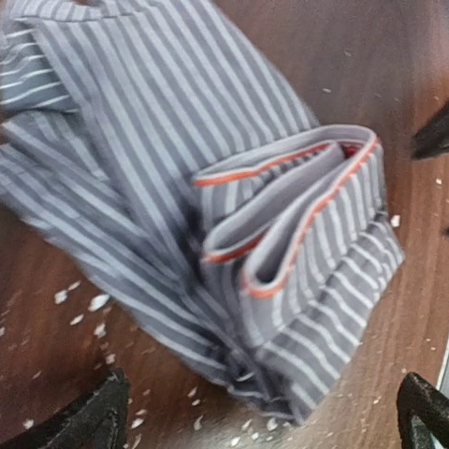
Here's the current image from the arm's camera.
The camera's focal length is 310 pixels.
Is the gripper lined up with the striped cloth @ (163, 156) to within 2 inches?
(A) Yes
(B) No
B
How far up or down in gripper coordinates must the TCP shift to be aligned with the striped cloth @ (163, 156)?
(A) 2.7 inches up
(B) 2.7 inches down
A
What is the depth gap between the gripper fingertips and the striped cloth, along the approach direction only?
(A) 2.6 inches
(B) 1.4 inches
B
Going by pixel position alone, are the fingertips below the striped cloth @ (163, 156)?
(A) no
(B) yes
B
